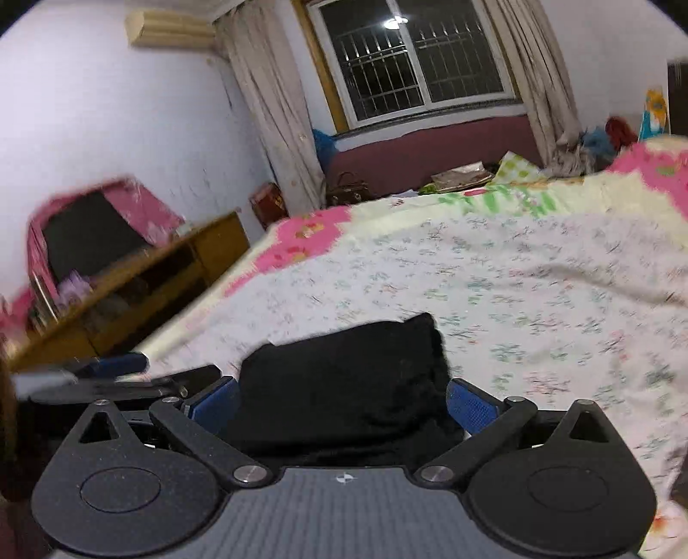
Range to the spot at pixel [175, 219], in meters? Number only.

1.489

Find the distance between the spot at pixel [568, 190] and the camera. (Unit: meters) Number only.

0.740

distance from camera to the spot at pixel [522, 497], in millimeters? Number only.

45

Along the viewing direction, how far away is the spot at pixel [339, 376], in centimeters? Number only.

35.7

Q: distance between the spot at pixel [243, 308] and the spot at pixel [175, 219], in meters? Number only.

1.105

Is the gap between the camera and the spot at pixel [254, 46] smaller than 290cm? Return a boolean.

true

